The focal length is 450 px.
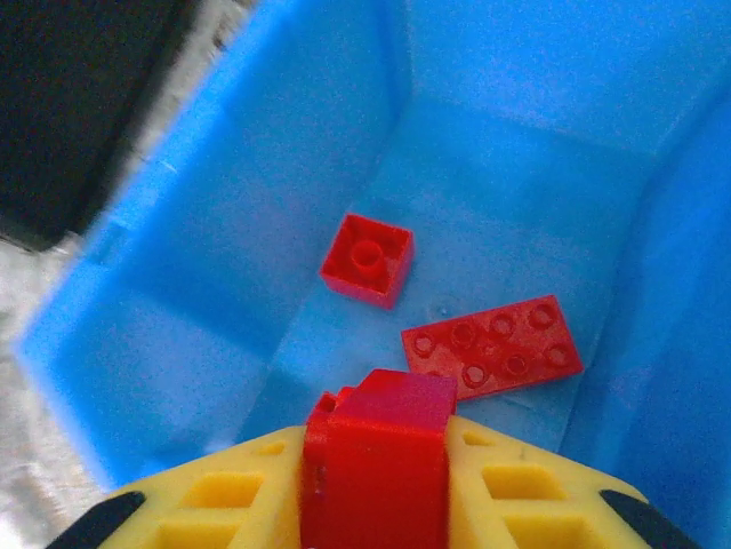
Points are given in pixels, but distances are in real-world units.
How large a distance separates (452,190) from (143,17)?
20.4 cm

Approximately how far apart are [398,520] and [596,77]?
0.581 feet

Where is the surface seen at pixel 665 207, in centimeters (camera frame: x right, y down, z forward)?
(10.7, -2.4, 15.8)

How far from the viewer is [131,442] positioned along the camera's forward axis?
0.133 metres

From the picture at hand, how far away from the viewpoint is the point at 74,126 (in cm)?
22.1

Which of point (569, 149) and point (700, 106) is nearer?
point (700, 106)

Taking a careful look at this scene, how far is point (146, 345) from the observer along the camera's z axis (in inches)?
4.96

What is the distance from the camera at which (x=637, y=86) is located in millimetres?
169

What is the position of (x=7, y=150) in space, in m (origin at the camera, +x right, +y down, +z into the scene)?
(-0.156, -0.054, 0.191)

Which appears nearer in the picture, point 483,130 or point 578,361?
point 578,361

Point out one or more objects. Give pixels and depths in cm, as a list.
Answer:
- flat red plate [491,345]: 17.2 cm
- square red brick [367,259]: 19.5 cm

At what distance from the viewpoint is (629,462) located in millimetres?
113

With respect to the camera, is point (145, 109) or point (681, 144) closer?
point (681, 144)

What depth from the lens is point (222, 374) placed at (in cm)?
16.8

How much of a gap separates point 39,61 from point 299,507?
0.749 ft

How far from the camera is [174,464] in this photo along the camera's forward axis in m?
0.156

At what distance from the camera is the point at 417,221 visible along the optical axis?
219mm

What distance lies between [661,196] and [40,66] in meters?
0.269
